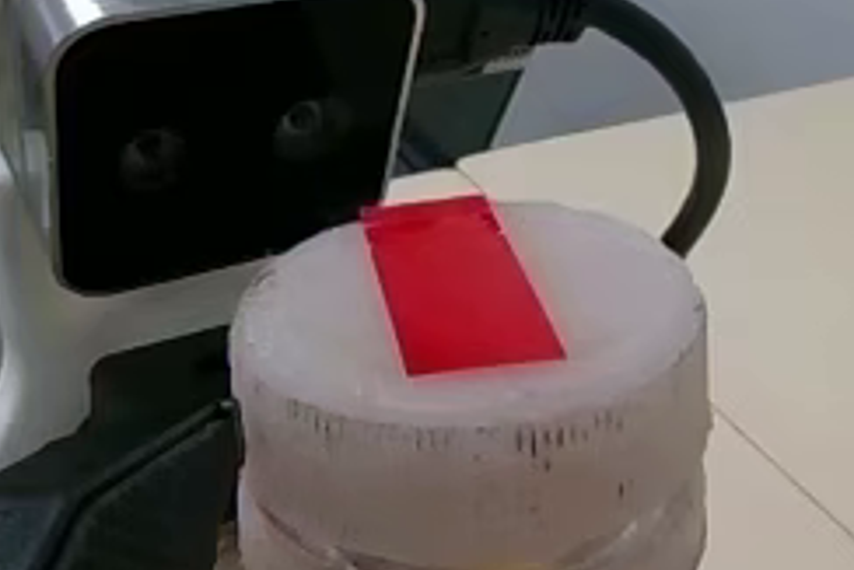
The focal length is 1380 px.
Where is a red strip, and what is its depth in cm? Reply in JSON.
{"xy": [453, 278], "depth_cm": 11.8}
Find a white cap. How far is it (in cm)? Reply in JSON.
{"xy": [516, 505], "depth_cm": 10.3}
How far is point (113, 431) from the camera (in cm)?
8.9
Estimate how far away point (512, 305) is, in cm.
11.3
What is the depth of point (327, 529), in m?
0.11
